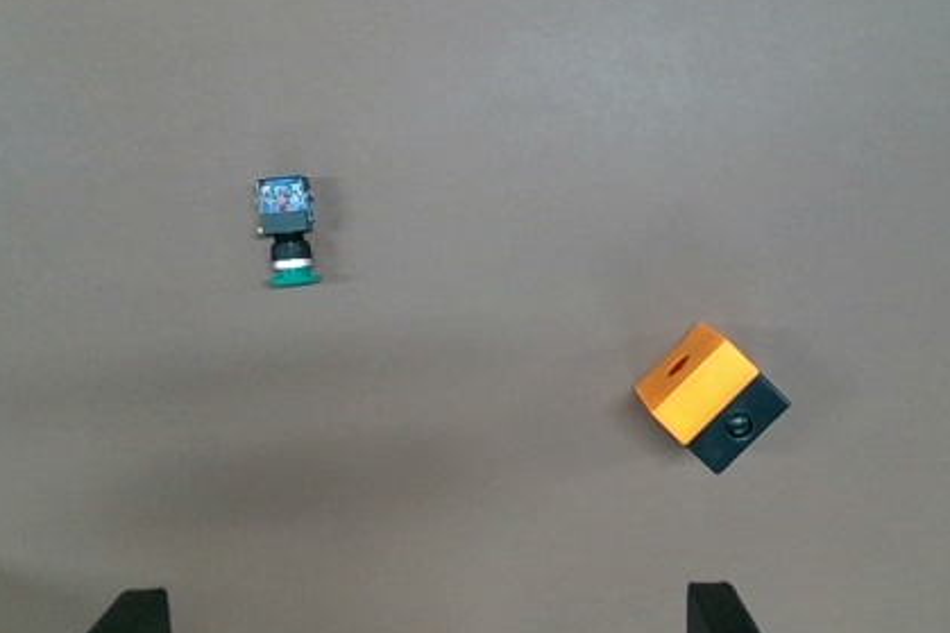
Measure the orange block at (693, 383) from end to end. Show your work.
Real size ≈ 7.2 cm
Endpoints: (658, 420), (733, 344)
Size in pixels = sqrt((733 - 658)^2 + (420 - 344)^2) = 107 px
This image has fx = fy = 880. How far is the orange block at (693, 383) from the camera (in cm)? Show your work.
Depth = focal length * real size / size in pixels = 880 * 7.2 / 107 = 59.2 cm
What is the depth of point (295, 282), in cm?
63.3
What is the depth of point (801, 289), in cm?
66.1
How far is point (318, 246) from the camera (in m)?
0.657
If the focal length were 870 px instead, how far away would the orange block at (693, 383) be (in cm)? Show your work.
Depth = focal length * real size / size in pixels = 870 * 7.2 / 107 = 58.5 cm
